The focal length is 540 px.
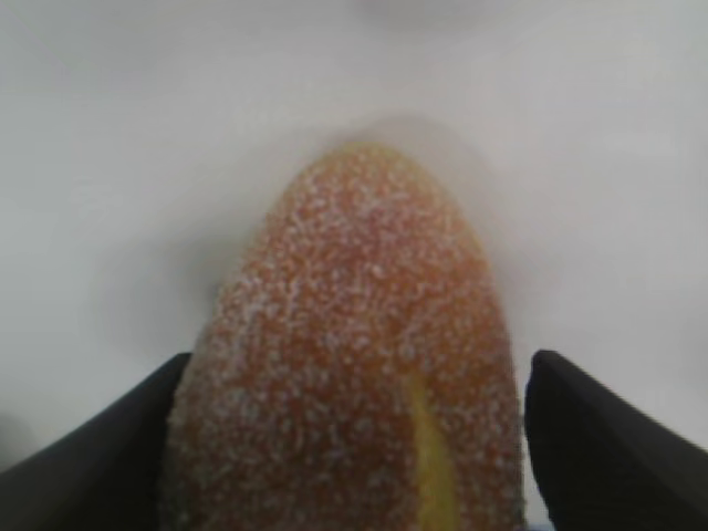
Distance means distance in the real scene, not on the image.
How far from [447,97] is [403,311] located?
52 mm

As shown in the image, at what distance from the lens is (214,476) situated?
0.251 feet

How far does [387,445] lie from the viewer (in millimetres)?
76

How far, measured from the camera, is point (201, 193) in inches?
4.86

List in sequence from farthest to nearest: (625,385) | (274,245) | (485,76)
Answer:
(625,385) → (485,76) → (274,245)

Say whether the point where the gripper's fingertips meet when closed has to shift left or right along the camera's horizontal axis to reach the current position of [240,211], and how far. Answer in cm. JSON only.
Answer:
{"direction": "left", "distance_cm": 2.8}

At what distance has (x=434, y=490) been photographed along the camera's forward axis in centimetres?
7.6

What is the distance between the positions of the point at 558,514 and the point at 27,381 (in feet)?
0.442

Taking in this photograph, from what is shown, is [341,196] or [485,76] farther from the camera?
[485,76]

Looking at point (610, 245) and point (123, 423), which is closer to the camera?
point (123, 423)

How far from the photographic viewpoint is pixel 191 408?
0.081 metres

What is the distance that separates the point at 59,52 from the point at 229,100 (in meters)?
0.037

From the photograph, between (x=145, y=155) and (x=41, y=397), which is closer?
(x=145, y=155)

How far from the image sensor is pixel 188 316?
136mm

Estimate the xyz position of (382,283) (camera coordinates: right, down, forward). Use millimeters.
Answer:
(4, 5, 81)

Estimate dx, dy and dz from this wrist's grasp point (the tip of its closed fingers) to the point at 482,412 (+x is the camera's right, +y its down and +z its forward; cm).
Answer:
(1.7, -0.7, -4.0)

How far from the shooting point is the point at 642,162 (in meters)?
0.113

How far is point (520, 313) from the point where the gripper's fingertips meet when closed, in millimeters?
40

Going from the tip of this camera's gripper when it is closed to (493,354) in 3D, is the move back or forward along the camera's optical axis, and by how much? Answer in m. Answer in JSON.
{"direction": "back", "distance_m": 0.036}

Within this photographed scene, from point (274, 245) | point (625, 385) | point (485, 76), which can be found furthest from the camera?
point (625, 385)

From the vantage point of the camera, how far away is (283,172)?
12.0cm

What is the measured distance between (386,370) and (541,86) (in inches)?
2.64

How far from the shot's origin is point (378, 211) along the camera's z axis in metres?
0.084

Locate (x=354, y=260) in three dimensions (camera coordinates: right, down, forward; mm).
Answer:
(0, 2, 81)

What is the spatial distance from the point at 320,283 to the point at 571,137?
0.065m

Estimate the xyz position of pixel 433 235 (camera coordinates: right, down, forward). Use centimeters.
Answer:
(1.2, -0.2, 8.5)
